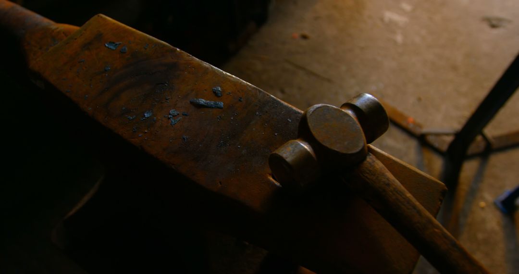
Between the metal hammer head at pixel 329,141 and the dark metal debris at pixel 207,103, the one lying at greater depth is the dark metal debris.
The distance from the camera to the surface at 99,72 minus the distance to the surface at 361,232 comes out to 0.063 m.
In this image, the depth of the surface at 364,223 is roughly 0.311 m.
